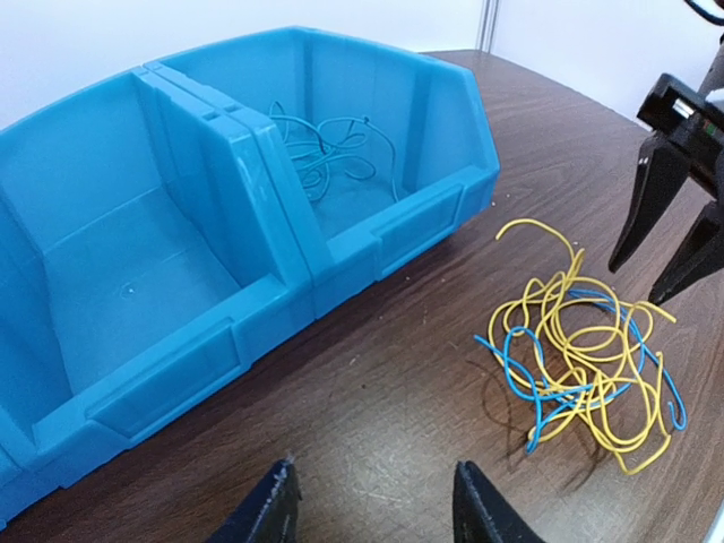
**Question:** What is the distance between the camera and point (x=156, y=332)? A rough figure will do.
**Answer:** 20 cm

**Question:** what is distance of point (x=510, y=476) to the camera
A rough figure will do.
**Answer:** 16 cm

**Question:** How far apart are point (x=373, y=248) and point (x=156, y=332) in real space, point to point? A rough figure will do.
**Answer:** 14 cm

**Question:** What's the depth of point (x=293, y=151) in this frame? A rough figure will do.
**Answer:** 34 cm

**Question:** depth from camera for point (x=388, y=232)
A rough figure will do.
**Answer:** 19 cm

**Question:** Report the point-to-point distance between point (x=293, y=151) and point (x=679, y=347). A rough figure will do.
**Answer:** 36 cm

